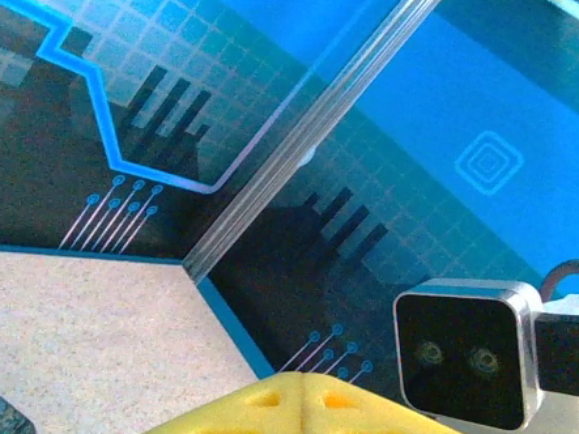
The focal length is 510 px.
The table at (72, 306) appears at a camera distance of 64.6cm.
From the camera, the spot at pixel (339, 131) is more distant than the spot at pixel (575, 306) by 70.2cm.
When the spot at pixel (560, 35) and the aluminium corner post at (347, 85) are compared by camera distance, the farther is the aluminium corner post at (347, 85).
